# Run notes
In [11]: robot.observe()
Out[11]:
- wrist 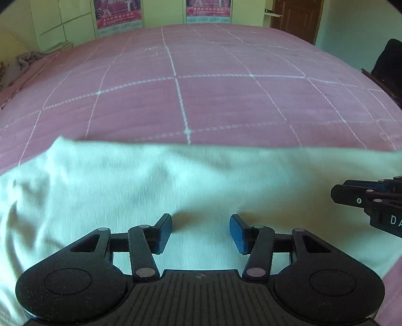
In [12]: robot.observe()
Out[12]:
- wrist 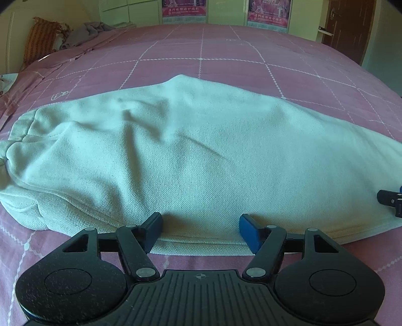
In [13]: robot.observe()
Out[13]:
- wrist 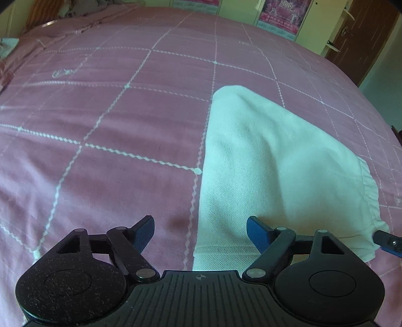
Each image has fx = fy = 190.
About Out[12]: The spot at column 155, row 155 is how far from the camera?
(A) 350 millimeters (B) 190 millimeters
B
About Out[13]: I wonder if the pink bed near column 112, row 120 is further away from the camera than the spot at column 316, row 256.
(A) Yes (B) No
A
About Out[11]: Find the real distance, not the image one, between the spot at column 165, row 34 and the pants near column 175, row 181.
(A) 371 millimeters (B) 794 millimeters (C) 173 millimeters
B
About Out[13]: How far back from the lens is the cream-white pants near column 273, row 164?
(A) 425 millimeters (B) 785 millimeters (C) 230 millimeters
C
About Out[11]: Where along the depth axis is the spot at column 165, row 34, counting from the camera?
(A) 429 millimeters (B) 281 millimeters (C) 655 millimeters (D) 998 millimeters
C
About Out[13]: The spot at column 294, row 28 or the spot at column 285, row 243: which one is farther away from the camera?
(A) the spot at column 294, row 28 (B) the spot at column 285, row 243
A
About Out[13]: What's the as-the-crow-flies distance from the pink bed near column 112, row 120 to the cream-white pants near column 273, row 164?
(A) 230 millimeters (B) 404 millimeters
A
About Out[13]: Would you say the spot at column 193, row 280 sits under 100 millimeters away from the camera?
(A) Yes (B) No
A
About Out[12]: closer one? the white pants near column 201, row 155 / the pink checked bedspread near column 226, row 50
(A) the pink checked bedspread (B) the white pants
B
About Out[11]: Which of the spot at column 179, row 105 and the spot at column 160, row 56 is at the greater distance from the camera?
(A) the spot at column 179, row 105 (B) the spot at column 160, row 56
B
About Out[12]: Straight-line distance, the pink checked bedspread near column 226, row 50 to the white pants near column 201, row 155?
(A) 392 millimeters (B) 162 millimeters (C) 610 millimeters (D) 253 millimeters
A
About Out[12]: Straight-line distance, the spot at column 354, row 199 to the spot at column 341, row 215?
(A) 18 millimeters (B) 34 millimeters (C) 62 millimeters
B
